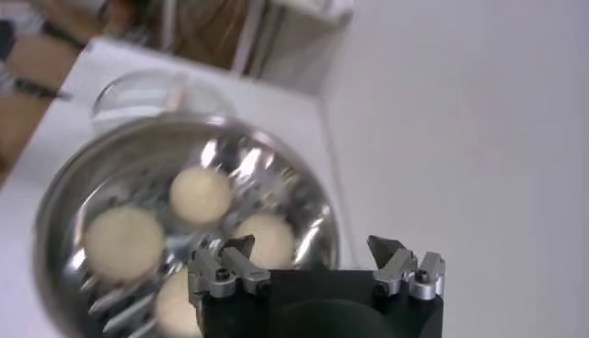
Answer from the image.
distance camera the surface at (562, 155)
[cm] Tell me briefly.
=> The surface at (562, 155) is at a depth of 31.4 cm.
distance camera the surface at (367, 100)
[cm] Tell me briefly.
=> The surface at (367, 100) is at a depth of 69.2 cm.
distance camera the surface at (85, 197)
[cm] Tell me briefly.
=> The surface at (85, 197) is at a depth of 33.9 cm.
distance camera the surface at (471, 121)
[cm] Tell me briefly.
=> The surface at (471, 121) is at a depth of 42.7 cm.
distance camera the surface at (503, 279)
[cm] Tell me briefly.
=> The surface at (503, 279) is at a depth of 34.3 cm.
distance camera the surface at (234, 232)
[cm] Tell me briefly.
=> The surface at (234, 232) is at a depth of 38.8 cm.
